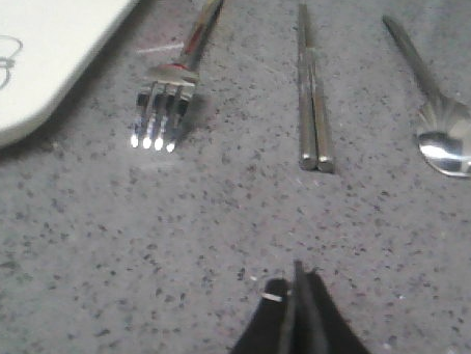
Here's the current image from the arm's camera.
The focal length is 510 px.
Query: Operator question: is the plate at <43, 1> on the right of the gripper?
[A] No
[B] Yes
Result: A
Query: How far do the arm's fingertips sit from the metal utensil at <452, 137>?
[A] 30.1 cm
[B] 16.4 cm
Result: B
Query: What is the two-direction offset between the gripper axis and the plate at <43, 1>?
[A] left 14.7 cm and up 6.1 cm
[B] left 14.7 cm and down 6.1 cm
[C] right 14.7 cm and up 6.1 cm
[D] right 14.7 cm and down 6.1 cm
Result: A
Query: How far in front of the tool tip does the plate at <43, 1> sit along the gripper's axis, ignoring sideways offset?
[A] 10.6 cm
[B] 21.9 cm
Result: B
